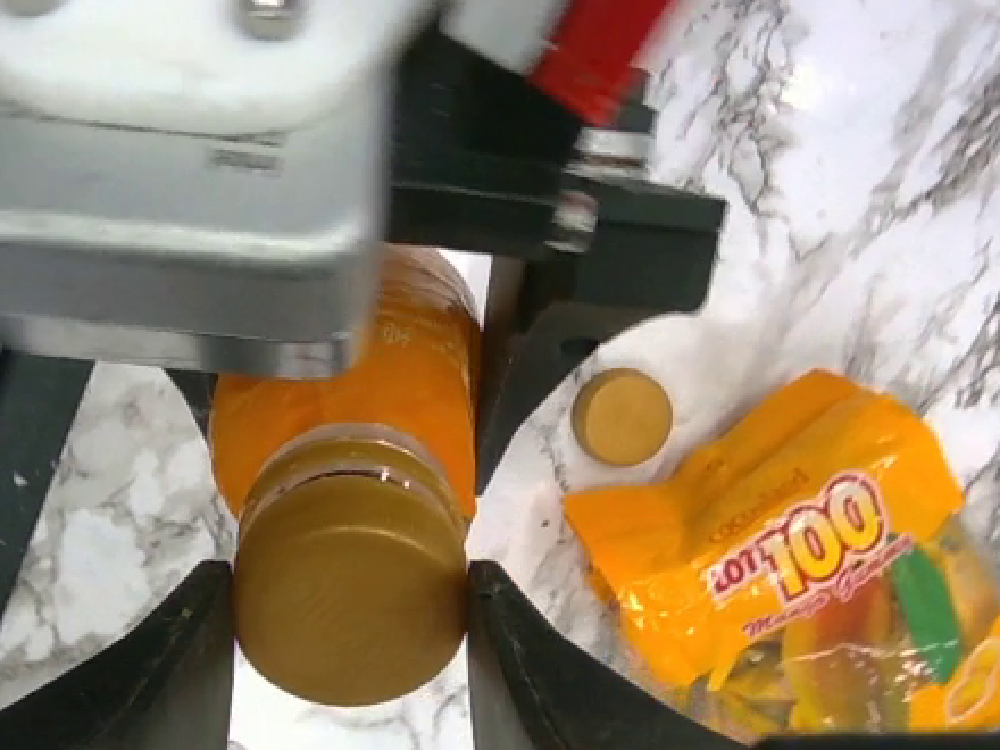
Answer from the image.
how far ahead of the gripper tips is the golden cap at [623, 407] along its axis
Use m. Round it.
I'd say 0.17 metres.
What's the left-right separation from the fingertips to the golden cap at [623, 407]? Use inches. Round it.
Estimate: 4 inches to the right.
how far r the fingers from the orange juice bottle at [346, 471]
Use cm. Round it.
I'd put it at 2 centimetres.
